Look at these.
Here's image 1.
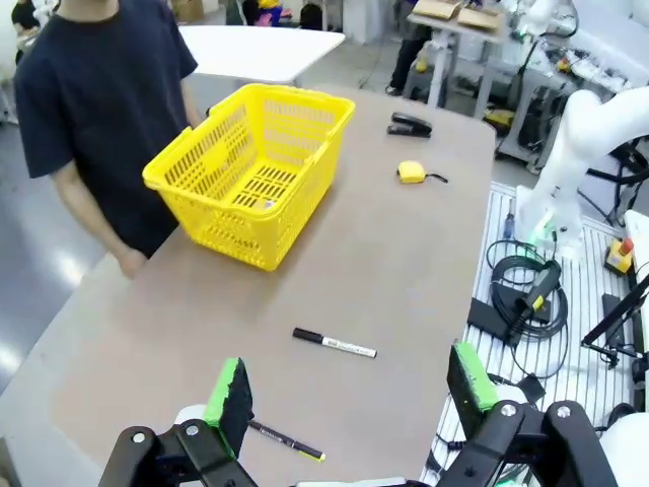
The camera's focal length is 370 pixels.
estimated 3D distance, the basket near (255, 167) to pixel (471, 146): 57.9 cm
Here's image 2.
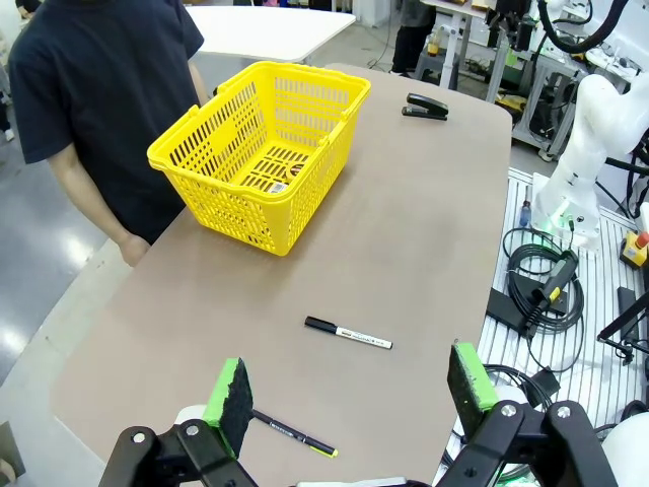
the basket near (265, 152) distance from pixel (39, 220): 204.5 cm
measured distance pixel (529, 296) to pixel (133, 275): 81.9 cm
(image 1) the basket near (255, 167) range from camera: 83.5 cm
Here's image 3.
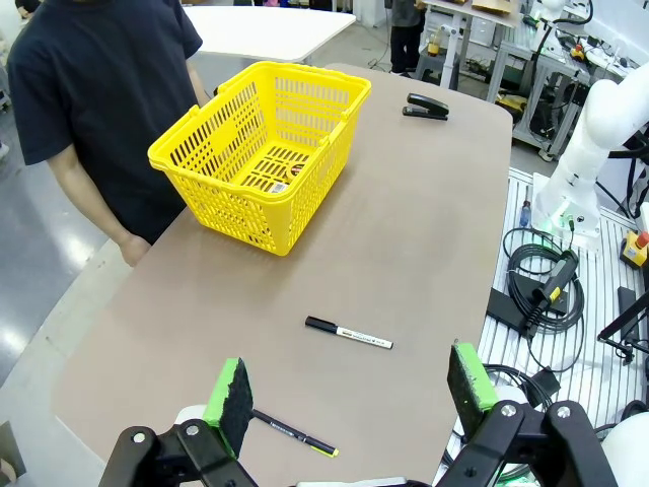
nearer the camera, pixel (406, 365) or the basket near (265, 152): Pixel (406, 365)
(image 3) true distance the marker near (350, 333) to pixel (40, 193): 259.6 cm
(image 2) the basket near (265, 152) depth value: 79.1 cm
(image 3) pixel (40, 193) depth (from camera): 205.0 cm
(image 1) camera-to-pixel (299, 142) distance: 78.6 cm
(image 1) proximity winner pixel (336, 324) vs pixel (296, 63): Pixel (336, 324)
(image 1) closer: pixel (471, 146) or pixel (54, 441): Pixel (471, 146)
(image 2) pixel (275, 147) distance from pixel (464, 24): 252.9 cm
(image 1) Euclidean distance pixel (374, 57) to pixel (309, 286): 360.9 cm
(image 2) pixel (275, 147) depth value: 80.3 cm
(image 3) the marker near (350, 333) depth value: 54.7 cm
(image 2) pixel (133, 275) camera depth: 61.0 cm
